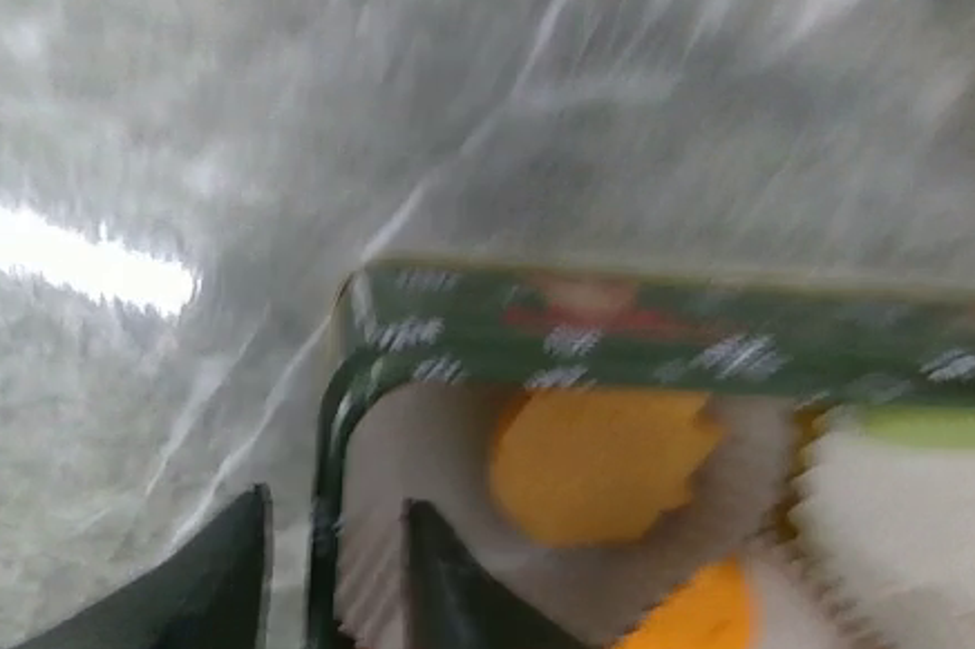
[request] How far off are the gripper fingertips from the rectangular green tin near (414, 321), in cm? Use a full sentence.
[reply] The separation between the fingertips and the rectangular green tin measures 4.1 cm.
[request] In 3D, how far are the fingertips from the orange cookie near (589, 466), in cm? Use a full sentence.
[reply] Measured from the fingertips, the orange cookie near (589, 466) is 4.6 cm away.
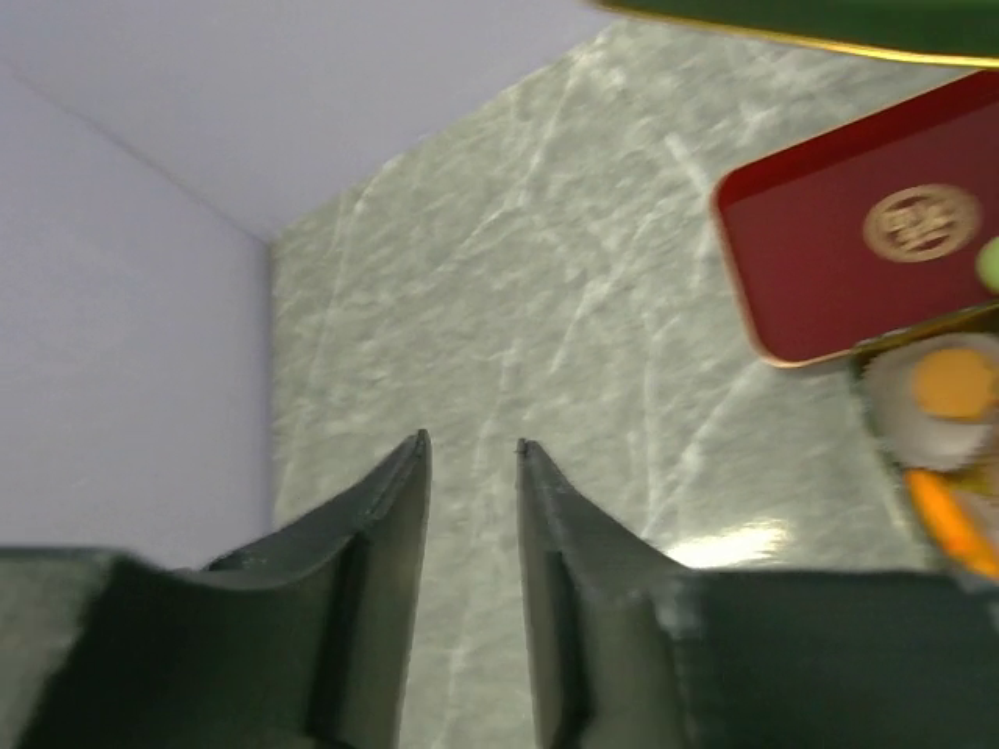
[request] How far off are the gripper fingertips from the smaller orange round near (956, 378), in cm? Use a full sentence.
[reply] The separation between the fingertips and the smaller orange round near (956, 378) measures 32.3 cm.
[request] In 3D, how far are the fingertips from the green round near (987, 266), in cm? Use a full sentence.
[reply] Measured from the fingertips, the green round near (987, 266) is 37.4 cm away.
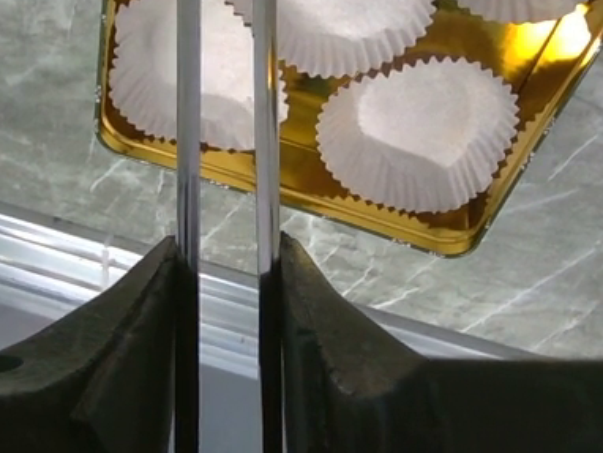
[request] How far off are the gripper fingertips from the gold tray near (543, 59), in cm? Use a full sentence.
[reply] The separation between the fingertips and the gold tray measures 16.8 cm.
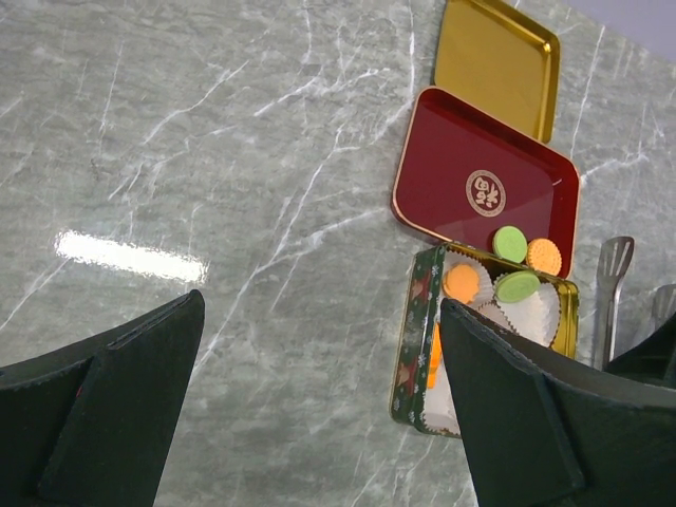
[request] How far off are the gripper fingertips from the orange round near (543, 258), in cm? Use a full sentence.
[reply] The separation between the fingertips and the orange round near (543, 258) measures 40.1 cm.
